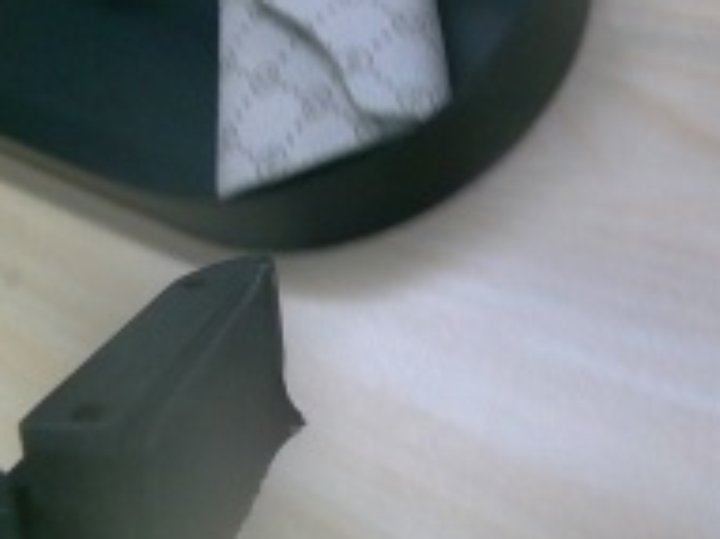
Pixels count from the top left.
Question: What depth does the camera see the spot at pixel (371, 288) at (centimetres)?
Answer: Approx. 20.0 centimetres

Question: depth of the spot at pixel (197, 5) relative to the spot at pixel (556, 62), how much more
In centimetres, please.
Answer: Approx. 7.6 centimetres

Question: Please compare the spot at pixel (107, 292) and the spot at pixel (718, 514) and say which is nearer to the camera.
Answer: The spot at pixel (718, 514)

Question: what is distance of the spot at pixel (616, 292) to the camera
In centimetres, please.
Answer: Approx. 17.2 centimetres

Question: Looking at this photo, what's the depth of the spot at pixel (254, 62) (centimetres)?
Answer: Approx. 21.7 centimetres

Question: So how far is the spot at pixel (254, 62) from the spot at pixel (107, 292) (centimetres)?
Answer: Approx. 7.4 centimetres

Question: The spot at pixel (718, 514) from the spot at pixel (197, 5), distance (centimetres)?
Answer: Approx. 21.6 centimetres

